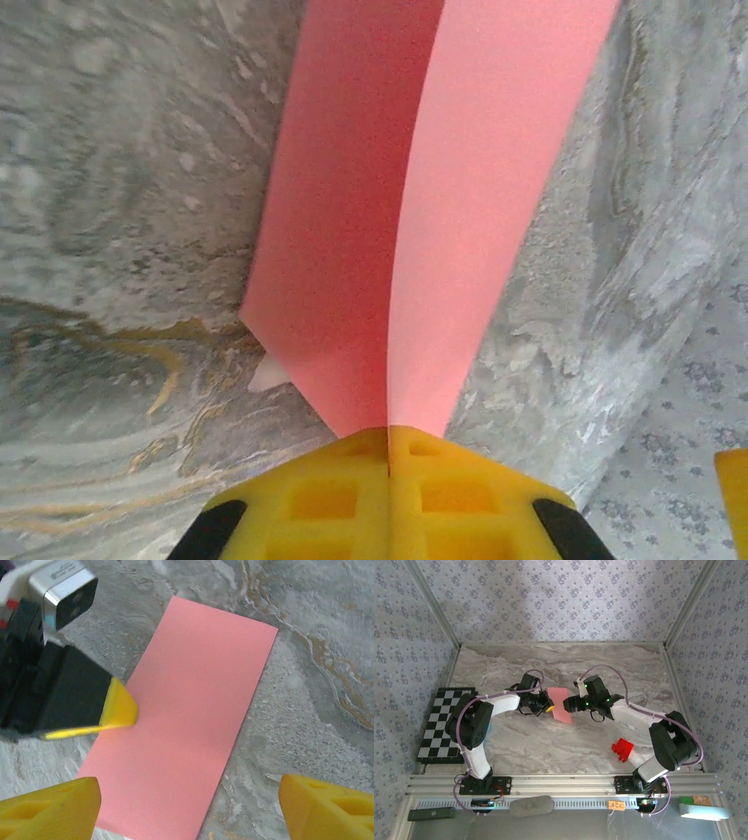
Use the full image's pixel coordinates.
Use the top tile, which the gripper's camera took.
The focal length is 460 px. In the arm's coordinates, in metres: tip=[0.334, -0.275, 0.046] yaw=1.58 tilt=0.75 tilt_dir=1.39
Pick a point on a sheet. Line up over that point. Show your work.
Sheet: at (432, 210)
Going straight down, the gripper lands at: (339, 409)
Error right in the picture ~ 0.039 m
Error up in the picture ~ 0.033 m
Picture right, in the arm's axes = (cos(yaw), sin(yaw)) = (cos(1.58), sin(1.58)) = (-0.009, 1.000)
Picture up, in the arm's axes = (-sin(yaw), cos(yaw)) = (-1.000, -0.009)
Move = error right * picture right + error up * picture up = 0.039 * (-0.009, 1.000) + 0.033 * (-1.000, -0.009) = (-0.033, 0.039) m
Target = tip + move = (0.334, -0.275) + (-0.033, 0.039) = (0.301, -0.236) m
Length of the move = sqrt((-0.033)**2 + 0.039**2) = 0.051 m
Lined up before moving (within 0.02 m)? 0.051 >= 0.02, so no
